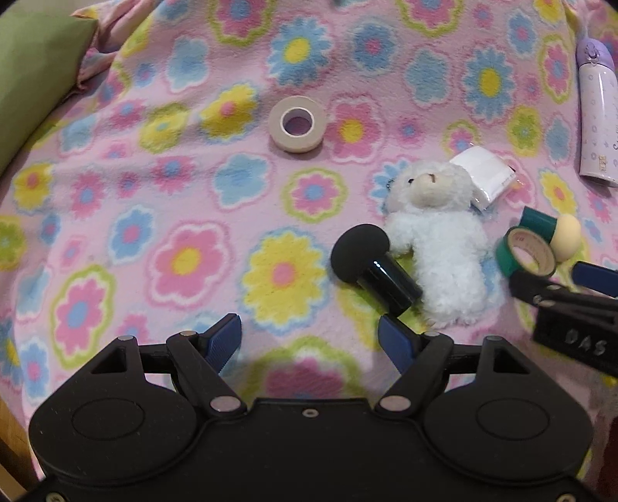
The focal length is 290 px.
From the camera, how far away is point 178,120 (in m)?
0.233

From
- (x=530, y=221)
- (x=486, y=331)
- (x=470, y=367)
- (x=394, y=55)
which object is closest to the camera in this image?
(x=470, y=367)

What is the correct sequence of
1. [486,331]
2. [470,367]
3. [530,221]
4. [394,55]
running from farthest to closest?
[394,55]
[530,221]
[486,331]
[470,367]

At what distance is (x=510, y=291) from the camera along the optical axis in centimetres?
16.3

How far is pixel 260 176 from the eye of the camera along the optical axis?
22.8 centimetres

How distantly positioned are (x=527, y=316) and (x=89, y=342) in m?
0.300

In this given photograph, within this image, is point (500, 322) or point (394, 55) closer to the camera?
point (500, 322)

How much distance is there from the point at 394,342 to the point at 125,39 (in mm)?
407

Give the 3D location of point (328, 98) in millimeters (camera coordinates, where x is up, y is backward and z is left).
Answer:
(140, -236, -15)

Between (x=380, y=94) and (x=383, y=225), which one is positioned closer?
(x=383, y=225)

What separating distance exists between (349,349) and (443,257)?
77mm

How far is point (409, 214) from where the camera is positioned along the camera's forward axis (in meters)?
0.172

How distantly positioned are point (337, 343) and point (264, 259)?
0.236 feet

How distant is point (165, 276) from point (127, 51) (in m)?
0.264

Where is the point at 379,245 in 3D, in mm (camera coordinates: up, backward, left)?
(4, -158, -38)

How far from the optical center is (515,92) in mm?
207

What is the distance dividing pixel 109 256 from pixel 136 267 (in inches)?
1.25

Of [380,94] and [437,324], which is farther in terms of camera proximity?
[380,94]

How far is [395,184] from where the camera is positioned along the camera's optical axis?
0.612ft

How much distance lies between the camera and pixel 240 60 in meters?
0.228

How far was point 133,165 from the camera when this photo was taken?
20.9 centimetres

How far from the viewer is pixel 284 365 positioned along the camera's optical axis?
147mm

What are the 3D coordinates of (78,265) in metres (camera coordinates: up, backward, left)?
(-0.011, -0.176, 0.189)
